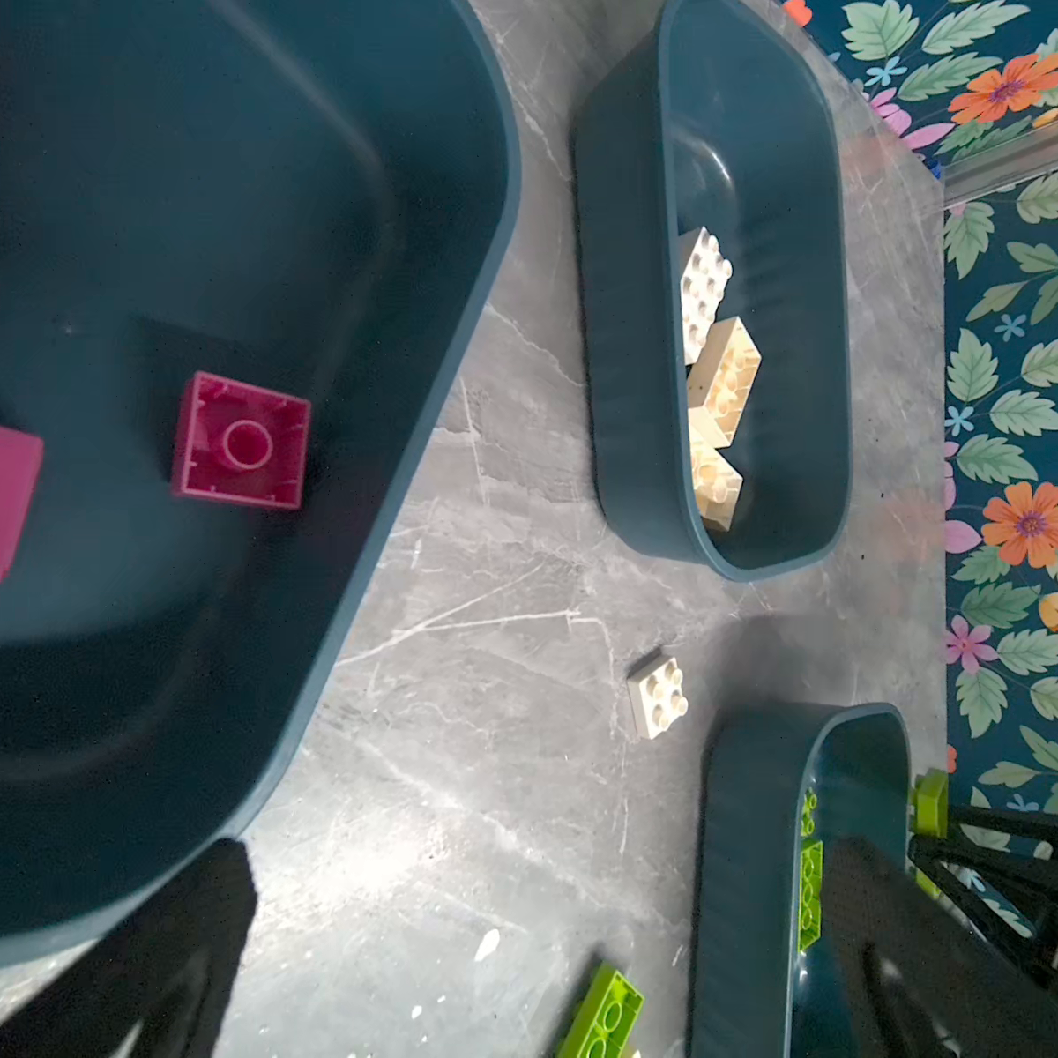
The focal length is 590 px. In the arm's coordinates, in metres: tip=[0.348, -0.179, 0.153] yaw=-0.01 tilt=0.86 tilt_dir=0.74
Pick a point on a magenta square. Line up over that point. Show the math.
Magenta square: at (241, 443)
Going straight down, the gripper lands at: (274, 724)
Gap right in the picture: about -0.018 m
Gap up in the picture: about 0.083 m
Picture right, in the arm's axes = (cos(yaw), sin(yaw)) = (cos(-0.01), sin(-0.01)) = (1.000, -0.010)
Picture up, in the arm's axes = (-sin(yaw), cos(yaw)) = (0.010, 1.000)
Move = gap right * picture right + gap up * picture up = -0.018 * (1.000, -0.010) + 0.083 * (0.010, 1.000) = (-0.017, 0.083) m
Goal = tip + move = (0.348, -0.179) + (-0.017, 0.083) = (0.331, -0.096) m
Distance to move = sqrt((-0.017)^2 + 0.083^2) = 0.085 m
Lined up before the move (within 0.02 m)? 0.085 >= 0.02, so no
